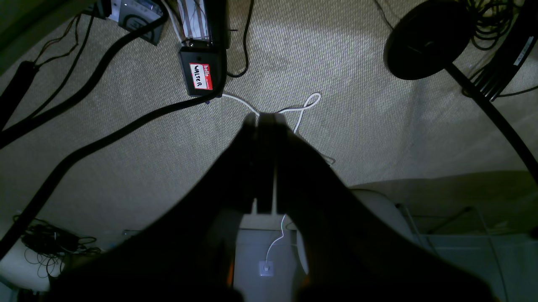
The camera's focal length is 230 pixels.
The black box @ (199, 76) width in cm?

Around 10.7 cm across.

